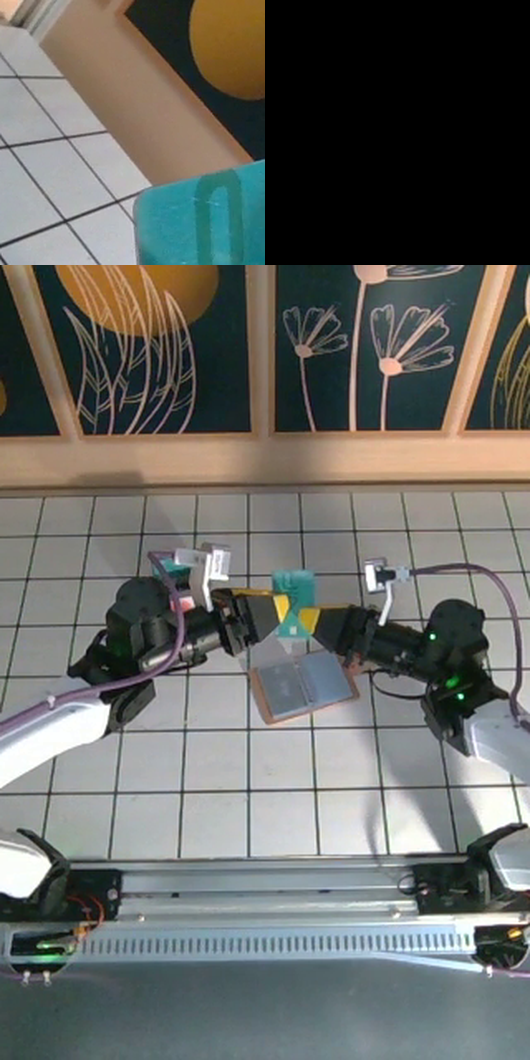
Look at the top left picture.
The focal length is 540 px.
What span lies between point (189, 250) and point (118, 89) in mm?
706

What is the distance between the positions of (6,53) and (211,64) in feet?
0.872

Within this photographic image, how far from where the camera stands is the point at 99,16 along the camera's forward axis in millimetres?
796

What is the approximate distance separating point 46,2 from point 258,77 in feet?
1.087

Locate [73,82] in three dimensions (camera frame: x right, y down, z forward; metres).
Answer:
(-0.084, -0.070, 0.798)

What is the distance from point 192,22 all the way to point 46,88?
0.213 metres

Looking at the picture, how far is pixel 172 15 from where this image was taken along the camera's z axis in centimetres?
74.3

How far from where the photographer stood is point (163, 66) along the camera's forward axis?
75.4cm

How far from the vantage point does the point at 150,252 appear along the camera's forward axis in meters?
0.081

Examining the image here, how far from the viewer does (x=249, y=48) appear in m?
0.694

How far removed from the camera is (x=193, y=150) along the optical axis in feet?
2.414

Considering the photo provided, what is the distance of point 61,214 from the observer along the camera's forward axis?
544mm

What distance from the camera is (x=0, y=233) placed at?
470 millimetres

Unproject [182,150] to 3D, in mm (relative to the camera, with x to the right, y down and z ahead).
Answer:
(70, 26, 744)

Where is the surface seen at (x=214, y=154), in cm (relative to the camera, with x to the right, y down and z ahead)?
(11.2, 3.1, 72.3)

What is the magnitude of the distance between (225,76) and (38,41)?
29.8cm

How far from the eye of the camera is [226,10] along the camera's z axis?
0.706 meters
